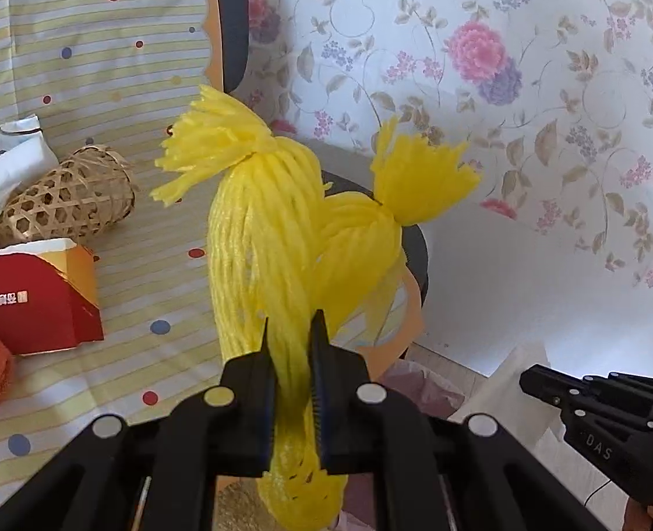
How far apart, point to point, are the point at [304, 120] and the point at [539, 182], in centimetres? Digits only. 50
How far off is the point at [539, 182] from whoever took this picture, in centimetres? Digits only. 57
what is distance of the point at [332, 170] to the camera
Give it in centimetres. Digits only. 77
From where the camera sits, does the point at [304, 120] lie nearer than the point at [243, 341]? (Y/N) N
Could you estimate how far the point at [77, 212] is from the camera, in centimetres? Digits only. 24
